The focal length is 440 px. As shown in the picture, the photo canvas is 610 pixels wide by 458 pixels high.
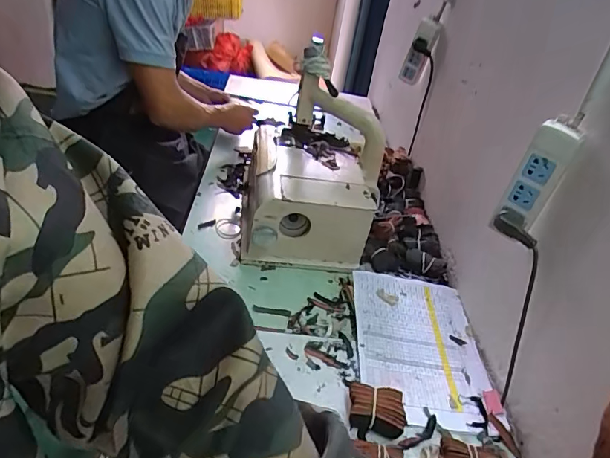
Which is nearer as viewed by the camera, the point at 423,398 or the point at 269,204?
the point at 423,398

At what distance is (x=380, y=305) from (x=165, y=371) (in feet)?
1.838

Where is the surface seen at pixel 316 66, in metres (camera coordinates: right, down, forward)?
(0.023, -0.318, 0.863)

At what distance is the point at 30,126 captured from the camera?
0.231 m

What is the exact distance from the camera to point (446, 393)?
0.665 meters

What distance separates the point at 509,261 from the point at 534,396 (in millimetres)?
232

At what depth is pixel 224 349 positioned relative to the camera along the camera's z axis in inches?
10.84

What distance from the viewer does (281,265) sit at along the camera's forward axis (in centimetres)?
83.9

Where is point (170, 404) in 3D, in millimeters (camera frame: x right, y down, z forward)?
(-84, 109, 276)

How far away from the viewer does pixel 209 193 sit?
3.389ft

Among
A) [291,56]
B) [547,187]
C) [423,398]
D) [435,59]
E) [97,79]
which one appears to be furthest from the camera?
[291,56]

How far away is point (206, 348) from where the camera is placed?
271mm

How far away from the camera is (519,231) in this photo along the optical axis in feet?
2.006

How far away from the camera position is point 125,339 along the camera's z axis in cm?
25.2

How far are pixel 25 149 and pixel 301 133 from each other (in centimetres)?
78.5

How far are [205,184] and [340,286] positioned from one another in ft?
1.392

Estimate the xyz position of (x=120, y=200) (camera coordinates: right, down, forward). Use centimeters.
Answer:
(-10.9, -1.7, 26.1)

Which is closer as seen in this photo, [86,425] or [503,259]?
[86,425]

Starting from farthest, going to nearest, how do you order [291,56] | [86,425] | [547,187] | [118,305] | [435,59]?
[291,56] > [435,59] > [547,187] > [86,425] > [118,305]

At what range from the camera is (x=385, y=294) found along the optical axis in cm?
79.9

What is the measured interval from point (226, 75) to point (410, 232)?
1894mm

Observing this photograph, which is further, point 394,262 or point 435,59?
point 435,59

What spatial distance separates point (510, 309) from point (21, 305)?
719mm
